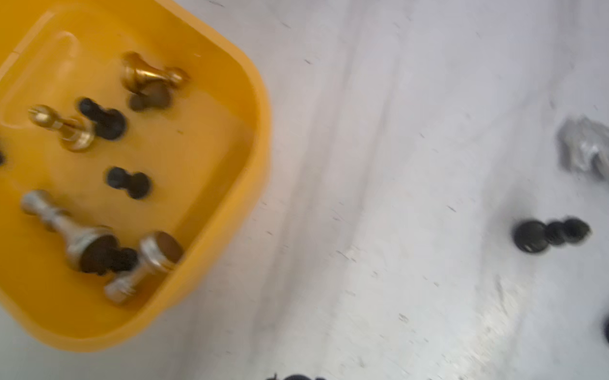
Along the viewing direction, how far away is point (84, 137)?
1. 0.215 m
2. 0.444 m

1.

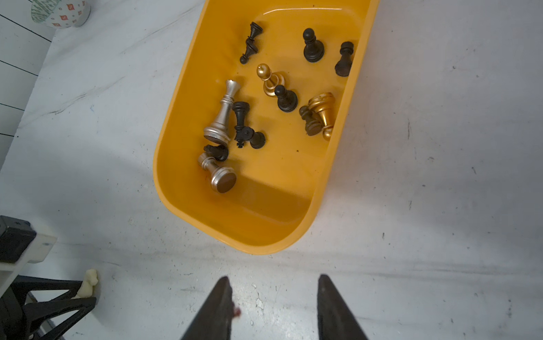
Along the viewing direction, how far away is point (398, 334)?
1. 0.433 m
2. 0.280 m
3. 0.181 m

3.

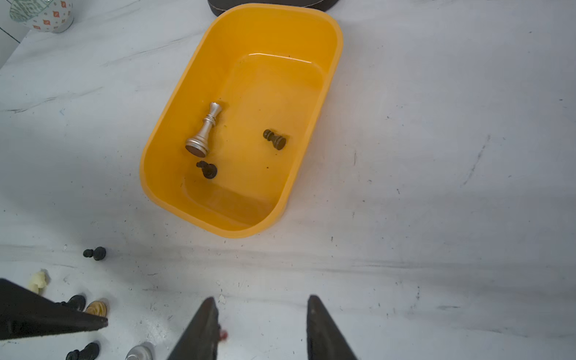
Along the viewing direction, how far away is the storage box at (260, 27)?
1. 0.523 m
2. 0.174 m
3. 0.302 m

3.

